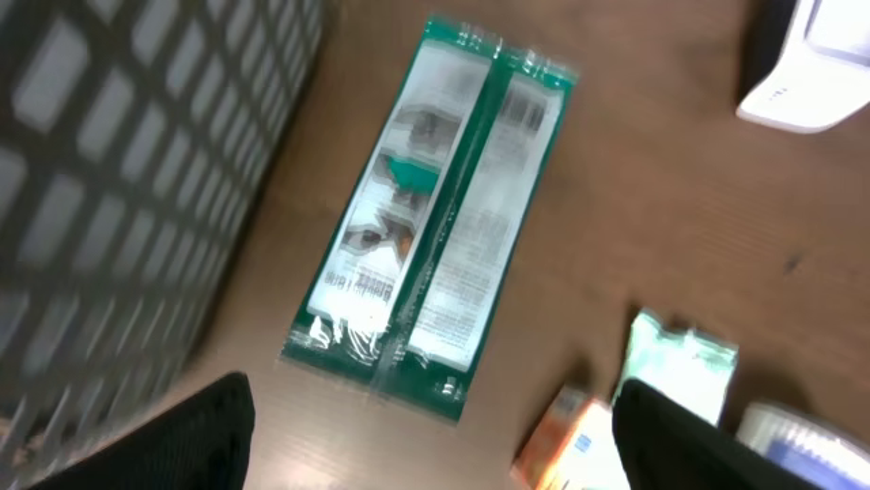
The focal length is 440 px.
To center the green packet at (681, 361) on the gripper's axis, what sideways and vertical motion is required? 181 mm to the right, 148 mm down
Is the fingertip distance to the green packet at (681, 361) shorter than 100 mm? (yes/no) no
